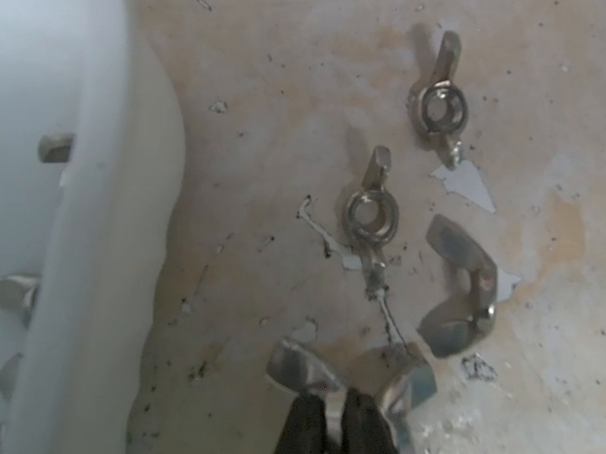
Input: What's the z-distance of pixel (x=422, y=302) from the camera (centimetres)? Return JSON.
Output: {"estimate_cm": 11.7}
Input: I'd like to know the distance between pixel (x=422, y=302) and pixel (x=358, y=295). (Unit: centimetres) Return JSON.
Output: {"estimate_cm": 1.8}
Input: is pixel (x=223, y=247) further away than 19 centimeters from cam
Return JSON.
Output: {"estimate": false}
Input: Estimate how far from the lens pixel (x=358, y=295) is. (Unit: centimetres) Return JSON.
Output: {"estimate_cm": 11.8}
Input: what depth is pixel (x=11, y=270) at
(Unit: centimetres) Return JSON.
Output: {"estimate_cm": 12.2}
